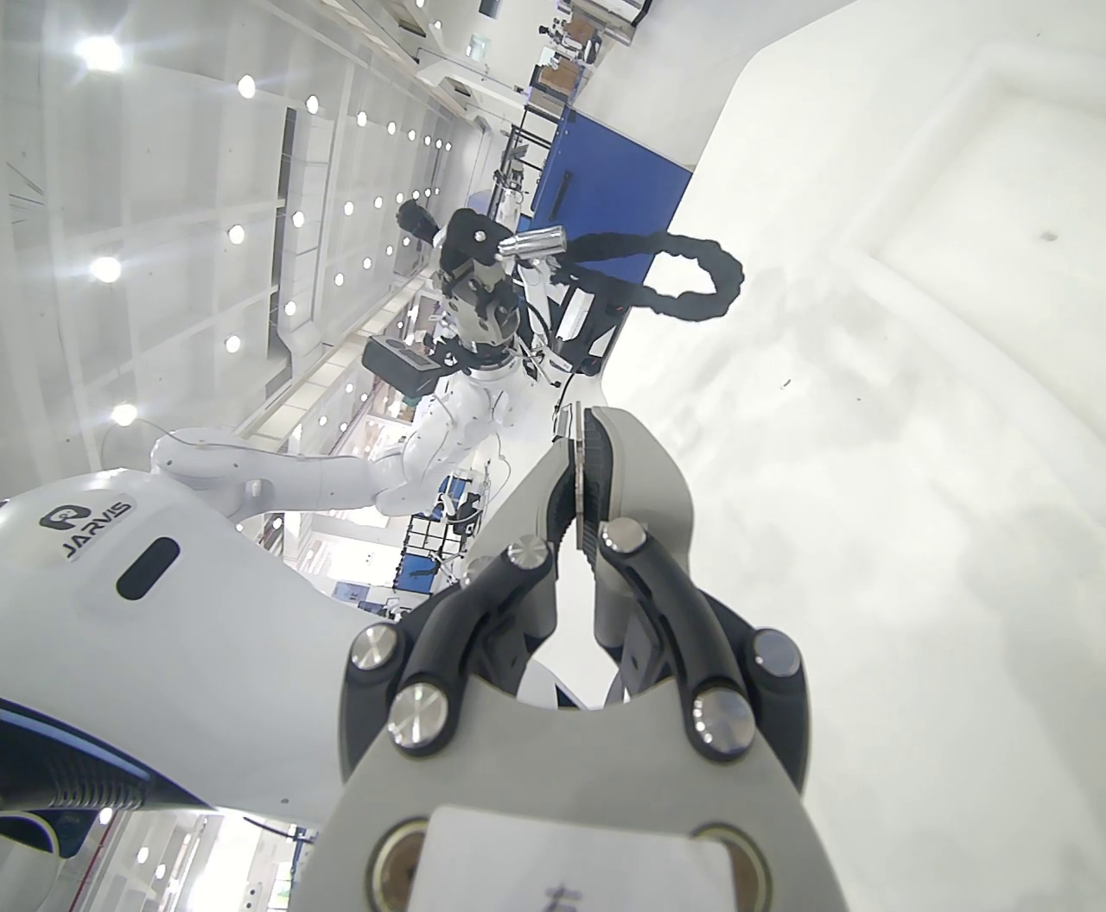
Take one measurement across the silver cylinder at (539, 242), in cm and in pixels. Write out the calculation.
True span ≈ 5.6 cm
Opposite edges: (498, 251), (566, 238)
Span in the image = sqrt((566 - 498)^2 + (251 - 238)^2) = 69 px
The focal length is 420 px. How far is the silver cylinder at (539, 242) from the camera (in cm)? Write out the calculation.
Distance = focal length * true span / span in the image = 420 * 5.6 / 69 = 34.1 cm
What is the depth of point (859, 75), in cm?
37.5
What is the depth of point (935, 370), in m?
0.252
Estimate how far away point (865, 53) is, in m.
0.372
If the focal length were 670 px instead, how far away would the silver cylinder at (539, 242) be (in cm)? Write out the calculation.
Distance = focal length * true span / span in the image = 670 * 5.6 / 69 = 54.4 cm
